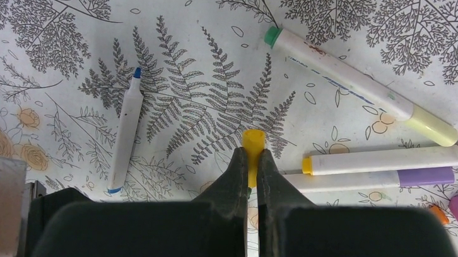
What is the longest dimension of the yellow cap near (440,131) (m)?
0.030 m
how wide the yellow cap near (440,131) is (m)?
0.012 m
Which one is closer up, the yellow cap near (440,131) or the white pen near (132,104)?
The yellow cap
Estimate the camera's range to the purple cap near (434,176). I need it in m.
0.164 m
